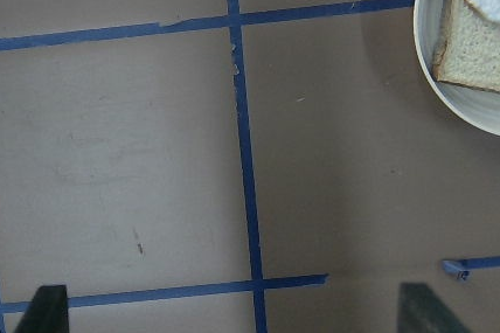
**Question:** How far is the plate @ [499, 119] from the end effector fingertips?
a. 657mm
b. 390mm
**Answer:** b. 390mm

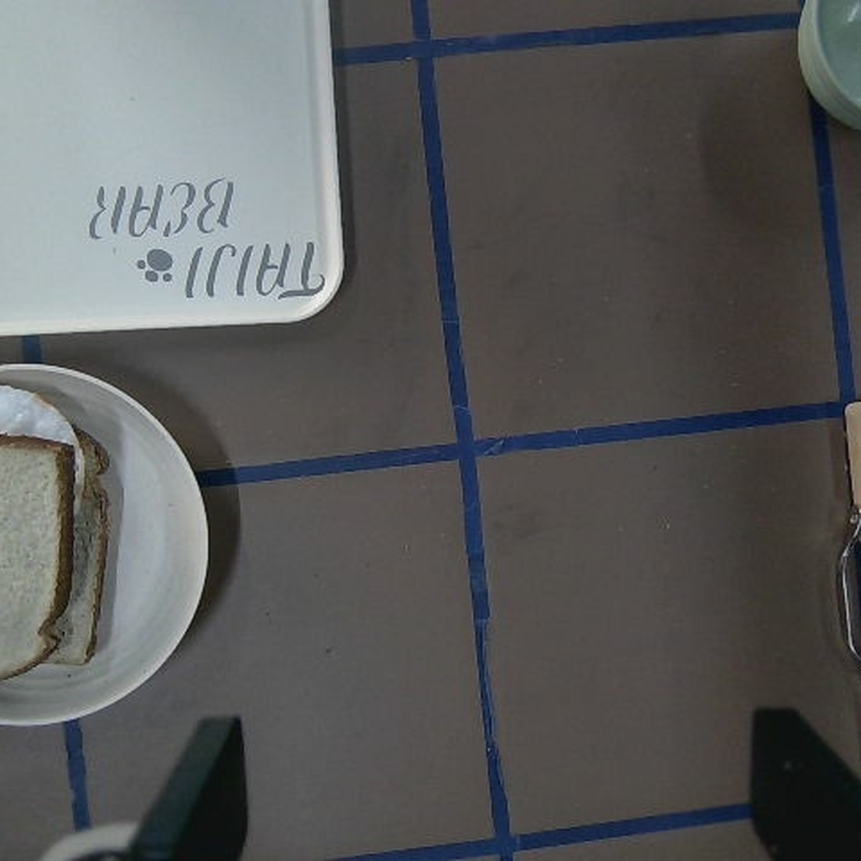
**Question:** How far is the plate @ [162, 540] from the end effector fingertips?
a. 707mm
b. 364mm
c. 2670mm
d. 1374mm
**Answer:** b. 364mm

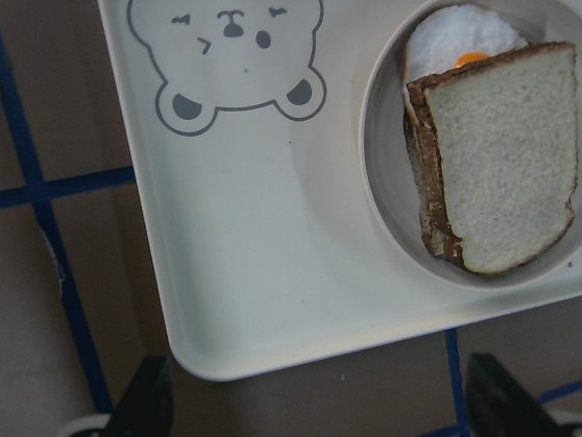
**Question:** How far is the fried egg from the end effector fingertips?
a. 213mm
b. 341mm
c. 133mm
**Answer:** a. 213mm

